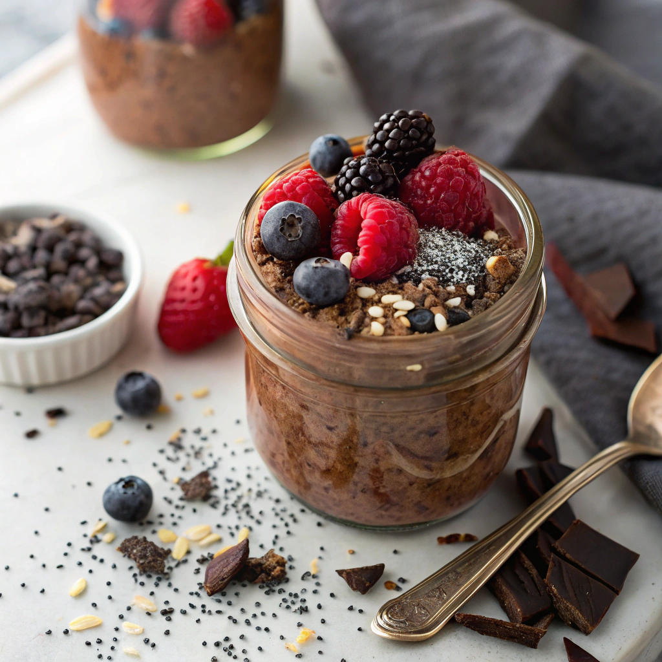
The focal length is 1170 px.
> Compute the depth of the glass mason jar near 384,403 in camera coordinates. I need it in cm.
Its depth is about 27.7 cm.
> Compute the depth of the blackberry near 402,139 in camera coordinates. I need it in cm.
Its depth is about 29.3 cm.
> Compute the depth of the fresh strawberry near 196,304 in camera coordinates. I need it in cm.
Its depth is about 36.0 cm.
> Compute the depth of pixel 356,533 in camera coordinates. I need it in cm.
Its depth is about 32.2 cm.
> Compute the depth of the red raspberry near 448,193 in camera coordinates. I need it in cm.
Its depth is about 28.8 cm.
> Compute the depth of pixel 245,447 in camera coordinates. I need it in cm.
Its depth is about 34.5 cm.
